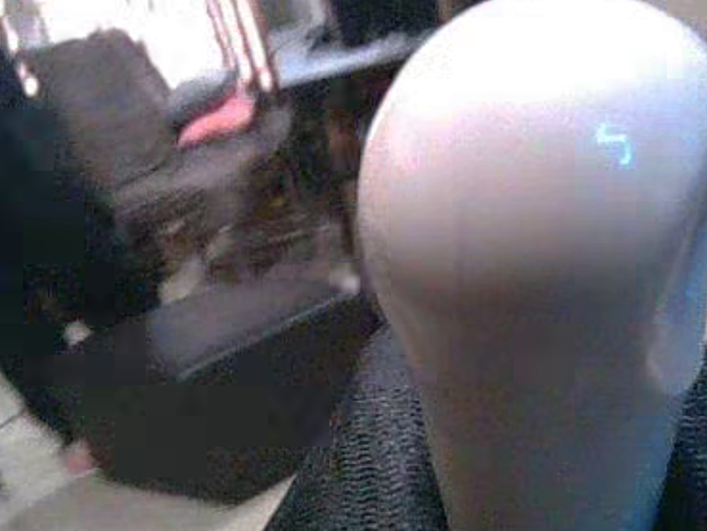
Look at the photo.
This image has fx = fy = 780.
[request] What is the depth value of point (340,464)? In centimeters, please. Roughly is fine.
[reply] 7 centimeters
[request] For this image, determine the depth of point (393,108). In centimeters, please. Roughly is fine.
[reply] 7 centimeters
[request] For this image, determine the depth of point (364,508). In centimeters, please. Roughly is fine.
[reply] 6 centimeters
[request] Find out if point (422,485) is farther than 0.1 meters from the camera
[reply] no
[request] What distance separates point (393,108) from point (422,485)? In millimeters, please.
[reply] 31 millimeters
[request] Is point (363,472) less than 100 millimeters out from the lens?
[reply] yes
